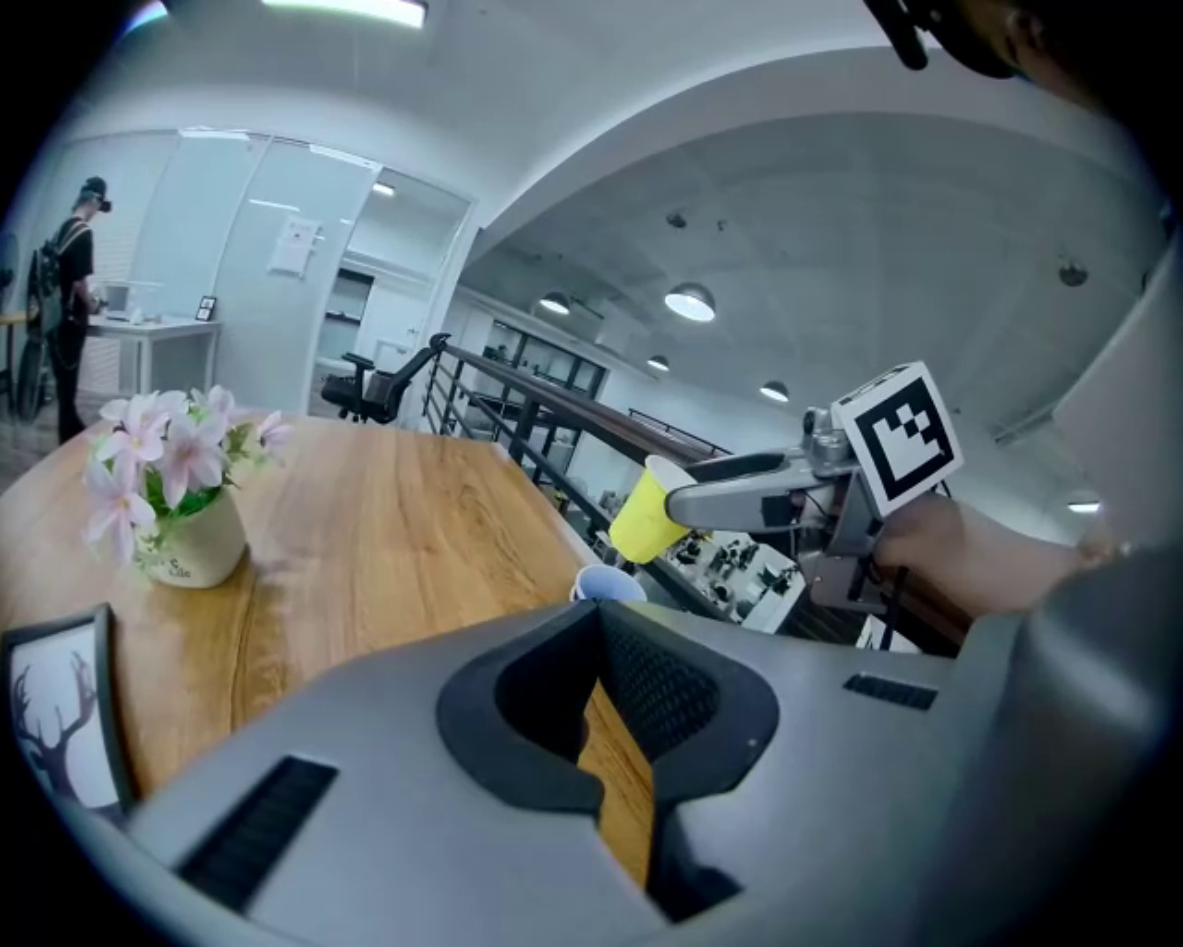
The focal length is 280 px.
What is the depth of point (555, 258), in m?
4.237
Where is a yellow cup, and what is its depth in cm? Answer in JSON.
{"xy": [644, 515], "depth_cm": 21.3}
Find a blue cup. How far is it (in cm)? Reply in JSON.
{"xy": [605, 585], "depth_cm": 29.4}
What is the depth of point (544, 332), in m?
5.310
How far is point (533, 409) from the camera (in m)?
0.983
